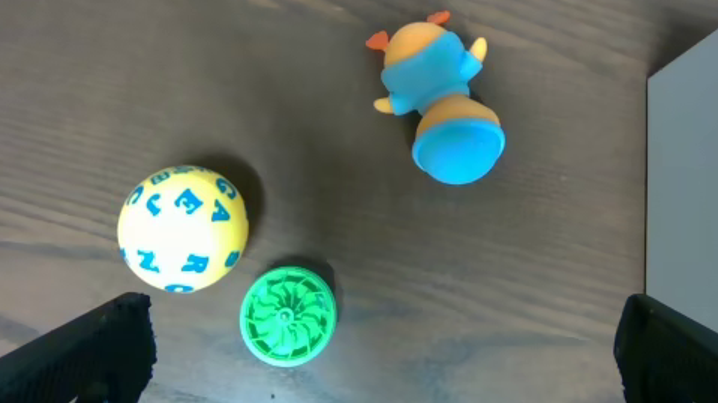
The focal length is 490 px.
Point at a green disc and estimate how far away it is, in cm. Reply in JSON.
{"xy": [290, 315], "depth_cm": 25.8}
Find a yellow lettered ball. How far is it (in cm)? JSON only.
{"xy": [183, 220], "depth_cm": 23.5}
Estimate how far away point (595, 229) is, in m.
0.31
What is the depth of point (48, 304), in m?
0.28
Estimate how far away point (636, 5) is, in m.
0.36
